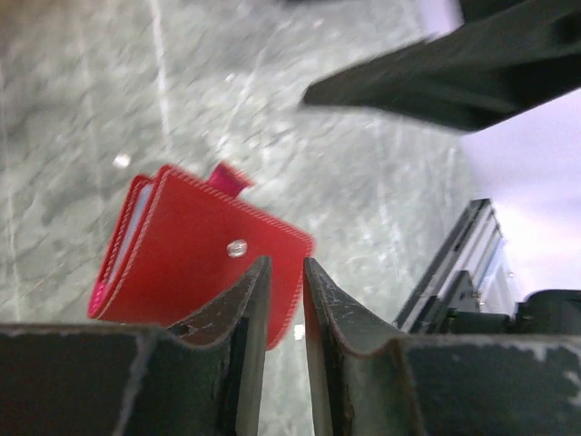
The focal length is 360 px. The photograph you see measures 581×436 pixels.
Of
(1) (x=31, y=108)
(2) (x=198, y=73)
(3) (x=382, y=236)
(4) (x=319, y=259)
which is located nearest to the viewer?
(1) (x=31, y=108)

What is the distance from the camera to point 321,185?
0.952 feet

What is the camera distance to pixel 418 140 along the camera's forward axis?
43.0 centimetres

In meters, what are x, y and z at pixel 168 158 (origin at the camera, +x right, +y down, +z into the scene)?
(-0.068, -0.035, 0.199)

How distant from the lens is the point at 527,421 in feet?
0.105

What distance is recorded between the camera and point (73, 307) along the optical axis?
0.519ft

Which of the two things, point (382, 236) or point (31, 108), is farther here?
point (382, 236)

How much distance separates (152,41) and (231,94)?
57mm

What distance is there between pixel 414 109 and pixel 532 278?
61.6cm

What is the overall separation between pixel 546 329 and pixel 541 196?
0.317 metres

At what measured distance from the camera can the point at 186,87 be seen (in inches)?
8.41

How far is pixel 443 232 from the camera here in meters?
0.447

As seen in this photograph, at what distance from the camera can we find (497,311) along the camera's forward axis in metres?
0.550

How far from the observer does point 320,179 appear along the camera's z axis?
0.289 m

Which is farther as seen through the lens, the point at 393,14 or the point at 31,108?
the point at 393,14

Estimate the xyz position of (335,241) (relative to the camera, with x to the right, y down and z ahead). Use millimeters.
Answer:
(38, 17, 293)

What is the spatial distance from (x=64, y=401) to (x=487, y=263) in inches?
23.69

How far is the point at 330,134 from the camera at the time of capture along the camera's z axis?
1.011 feet

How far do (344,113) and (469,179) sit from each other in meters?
0.314

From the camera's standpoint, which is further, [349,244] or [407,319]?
[407,319]

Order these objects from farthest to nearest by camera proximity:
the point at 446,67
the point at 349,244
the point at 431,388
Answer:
the point at 349,244, the point at 446,67, the point at 431,388

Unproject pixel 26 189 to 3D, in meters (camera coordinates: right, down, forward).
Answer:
(-0.113, -0.013, 0.152)

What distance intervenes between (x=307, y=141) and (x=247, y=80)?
0.066 meters
